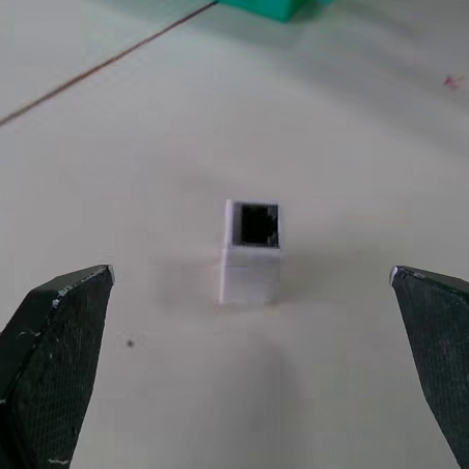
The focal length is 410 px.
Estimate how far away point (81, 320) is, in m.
0.081
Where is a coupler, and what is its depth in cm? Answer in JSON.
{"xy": [252, 253], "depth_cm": 11.9}
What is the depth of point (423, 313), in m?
0.087
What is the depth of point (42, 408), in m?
0.064
